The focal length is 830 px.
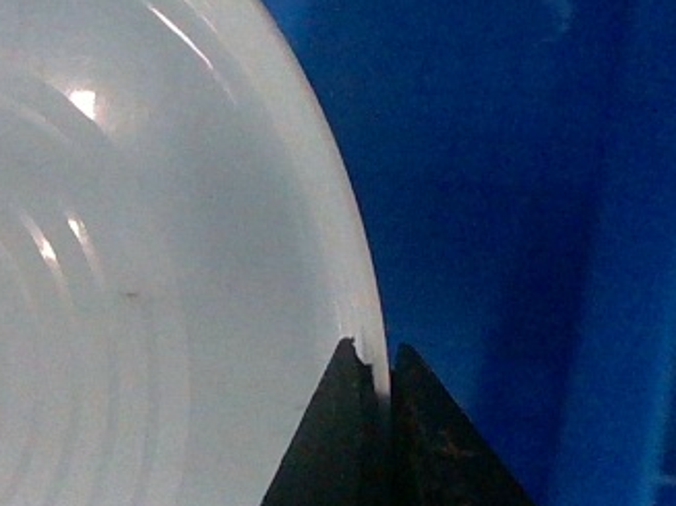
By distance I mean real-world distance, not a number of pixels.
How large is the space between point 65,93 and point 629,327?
0.099m

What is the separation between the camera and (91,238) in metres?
0.124

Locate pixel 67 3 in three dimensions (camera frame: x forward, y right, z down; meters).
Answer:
(0.124, -0.042, -0.039)

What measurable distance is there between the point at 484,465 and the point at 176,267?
0.187 feet

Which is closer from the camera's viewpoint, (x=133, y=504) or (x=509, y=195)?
(x=133, y=504)

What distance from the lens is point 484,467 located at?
0.260 ft

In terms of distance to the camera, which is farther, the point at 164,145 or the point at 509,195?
the point at 509,195

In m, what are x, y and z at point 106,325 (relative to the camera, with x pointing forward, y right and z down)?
(0.122, -0.034, 0.011)

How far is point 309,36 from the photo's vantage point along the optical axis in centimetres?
42.1

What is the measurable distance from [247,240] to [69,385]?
1.42 inches

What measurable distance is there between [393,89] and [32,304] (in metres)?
0.286

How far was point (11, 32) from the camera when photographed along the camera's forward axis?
130 millimetres

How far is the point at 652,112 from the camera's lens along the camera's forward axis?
149 millimetres

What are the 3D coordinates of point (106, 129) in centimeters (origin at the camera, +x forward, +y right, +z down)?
(12.4, -3.5, -1.9)

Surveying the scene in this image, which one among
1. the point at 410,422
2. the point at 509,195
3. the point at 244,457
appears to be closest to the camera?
the point at 410,422

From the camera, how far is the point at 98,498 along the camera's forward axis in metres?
0.122

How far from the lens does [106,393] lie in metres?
0.122

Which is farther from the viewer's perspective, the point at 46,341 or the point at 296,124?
the point at 46,341

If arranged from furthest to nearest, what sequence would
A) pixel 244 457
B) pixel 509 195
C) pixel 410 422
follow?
pixel 509 195
pixel 244 457
pixel 410 422

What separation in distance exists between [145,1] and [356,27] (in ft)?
0.993

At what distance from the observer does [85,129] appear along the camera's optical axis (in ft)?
0.412

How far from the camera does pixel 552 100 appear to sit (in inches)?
13.70

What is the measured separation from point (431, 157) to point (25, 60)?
25.6 cm
